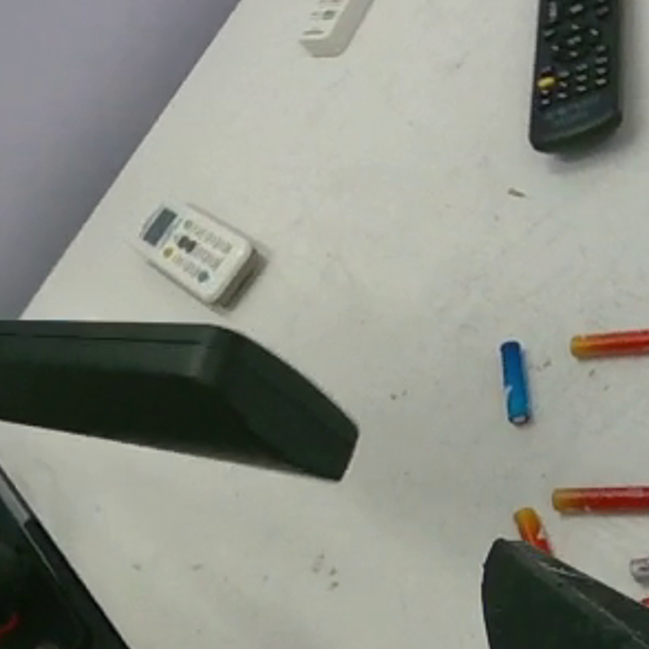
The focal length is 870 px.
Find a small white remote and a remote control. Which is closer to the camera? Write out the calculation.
Small white remote: at (208, 259), depth: about 59.8 cm
Remote control: at (577, 100), depth: about 44.5 cm
Depths: 44.5 < 59.8
Closer: remote control
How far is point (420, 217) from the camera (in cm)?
51.7
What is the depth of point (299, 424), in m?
0.132
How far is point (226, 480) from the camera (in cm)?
53.6
